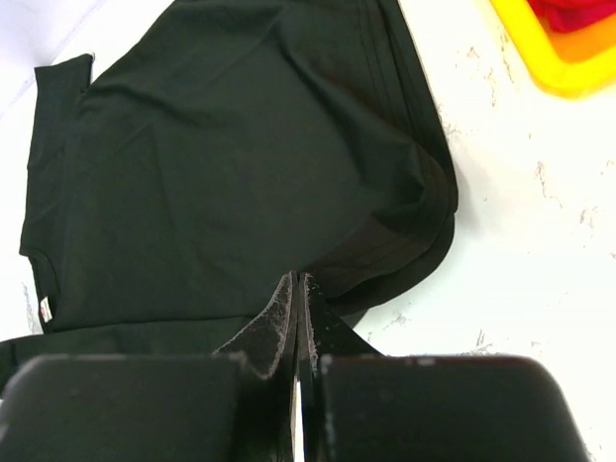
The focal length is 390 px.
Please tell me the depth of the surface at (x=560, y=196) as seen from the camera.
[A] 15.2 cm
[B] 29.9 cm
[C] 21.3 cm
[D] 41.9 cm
C
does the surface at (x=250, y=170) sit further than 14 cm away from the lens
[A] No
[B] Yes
B
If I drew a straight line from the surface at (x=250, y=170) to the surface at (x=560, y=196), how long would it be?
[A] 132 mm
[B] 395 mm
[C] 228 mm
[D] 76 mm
C
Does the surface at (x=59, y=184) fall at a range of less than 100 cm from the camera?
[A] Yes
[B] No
A
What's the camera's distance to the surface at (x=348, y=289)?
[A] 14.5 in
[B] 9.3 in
B
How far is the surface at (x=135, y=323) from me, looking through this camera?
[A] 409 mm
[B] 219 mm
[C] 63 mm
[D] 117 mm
A
